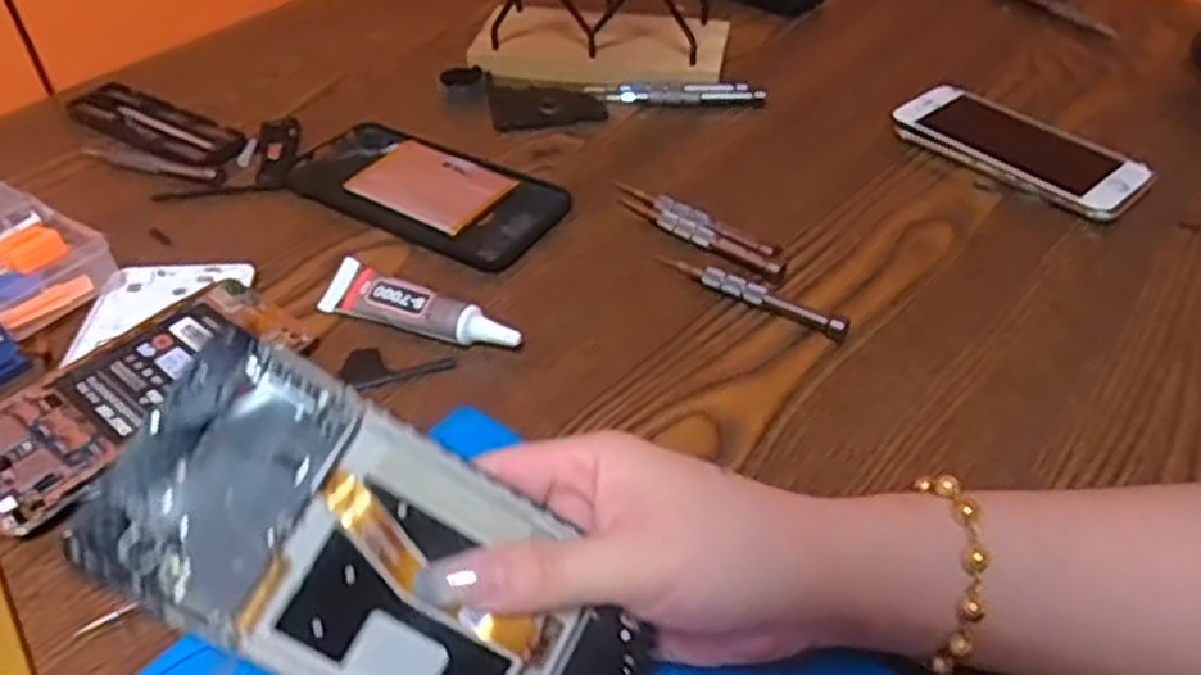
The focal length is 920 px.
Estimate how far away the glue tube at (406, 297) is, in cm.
43.8
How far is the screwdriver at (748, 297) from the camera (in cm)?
45.1
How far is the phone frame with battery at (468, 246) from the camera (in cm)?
52.5
